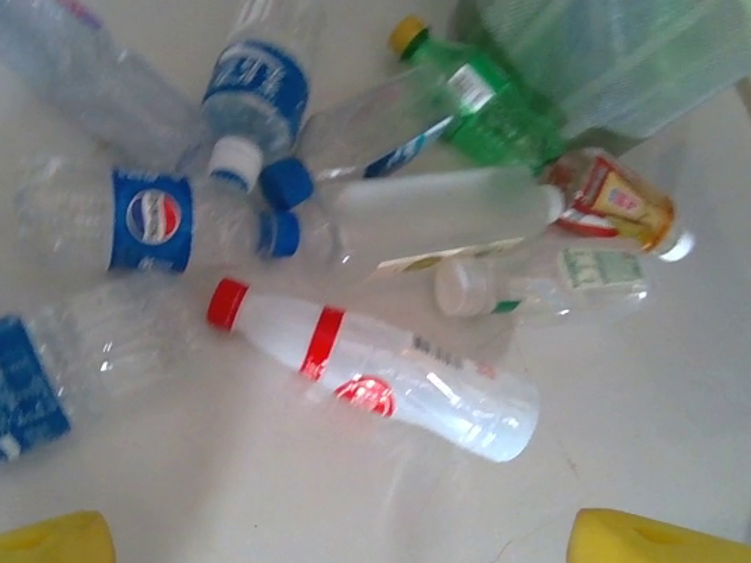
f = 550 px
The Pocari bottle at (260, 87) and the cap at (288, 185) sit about 5.9 centimetres from each other.
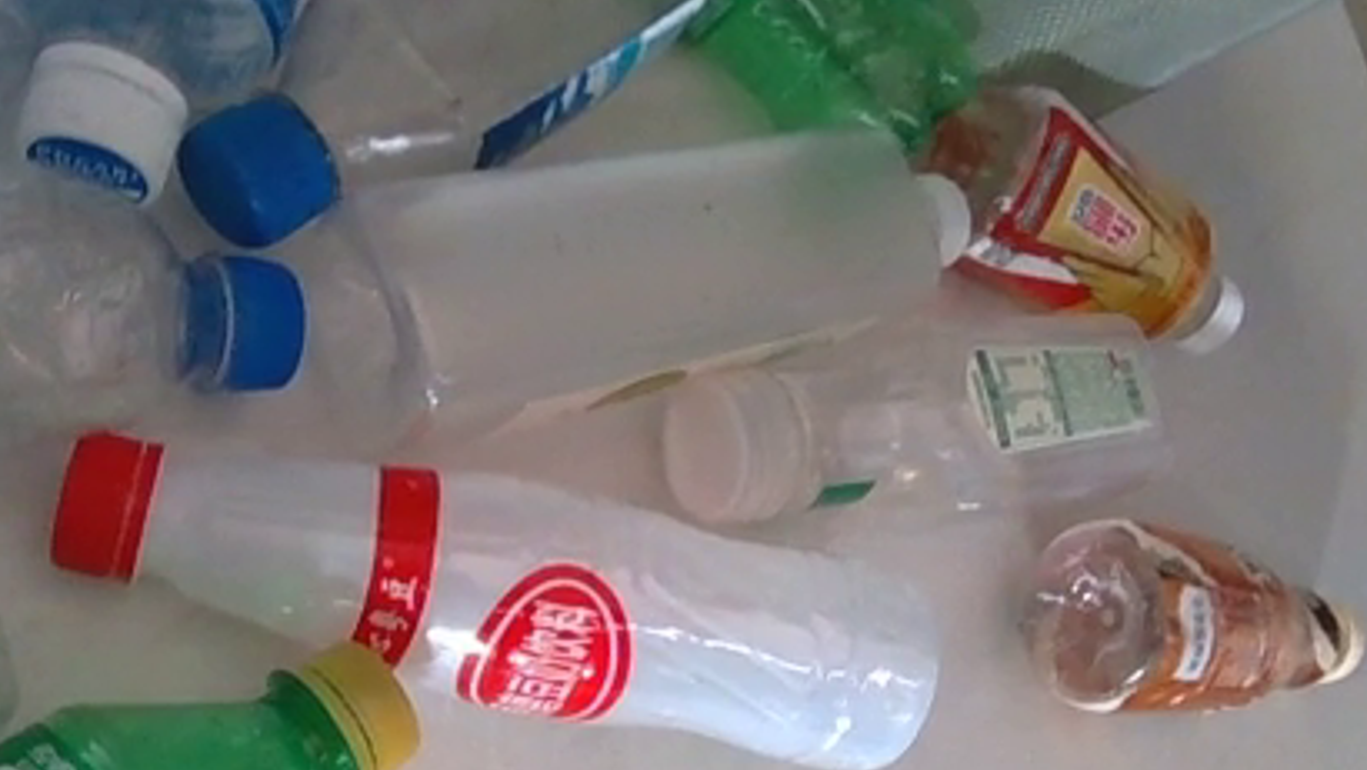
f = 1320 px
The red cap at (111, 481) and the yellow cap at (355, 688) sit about 6.6 centimetres from each other.
